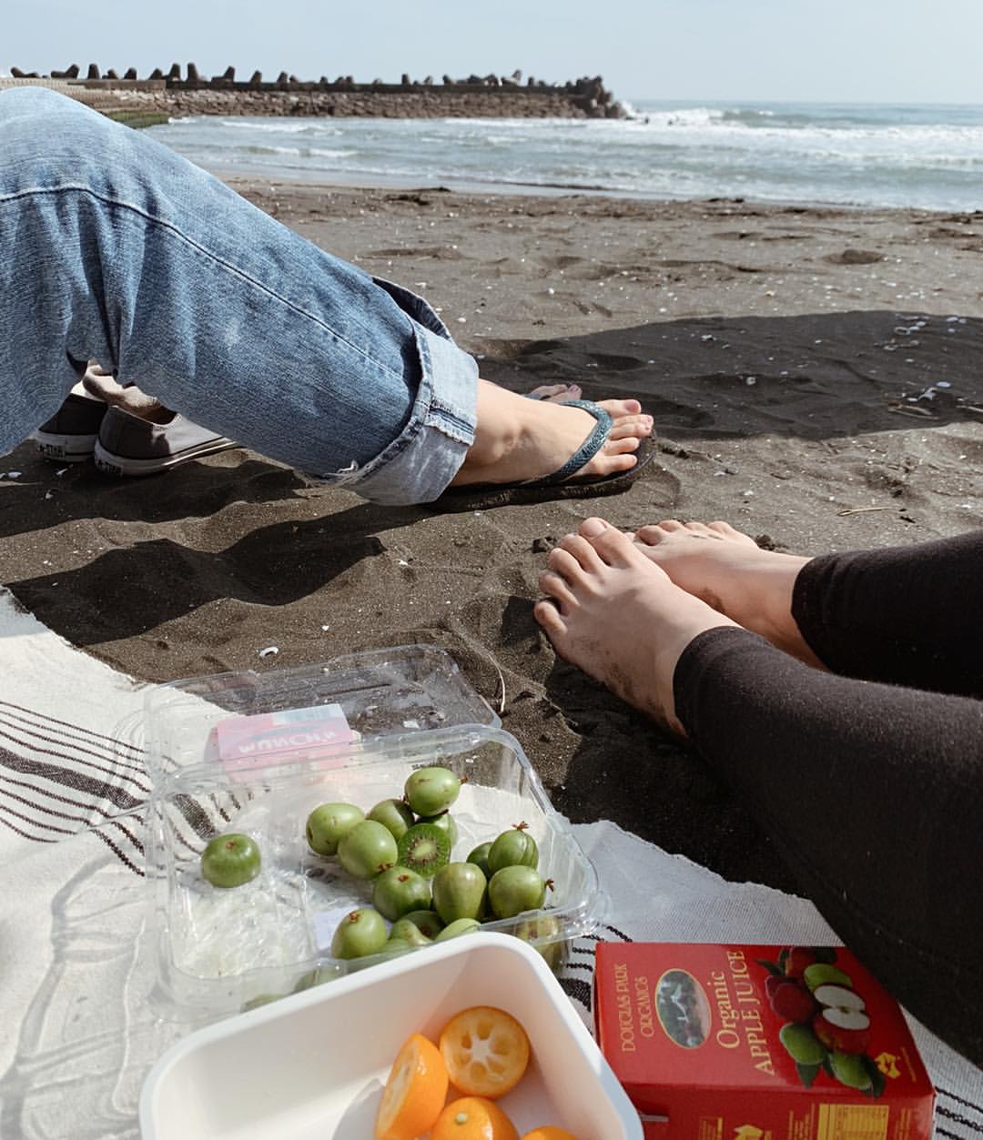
the flip flop sandal located at (553, 480) span across = 0.11 m
the flip flop sandal located at (553, 480) distance from viewpoint = 1.72 m
depth at the rolled jeans cuff located at (427, 428) = 1.47 m
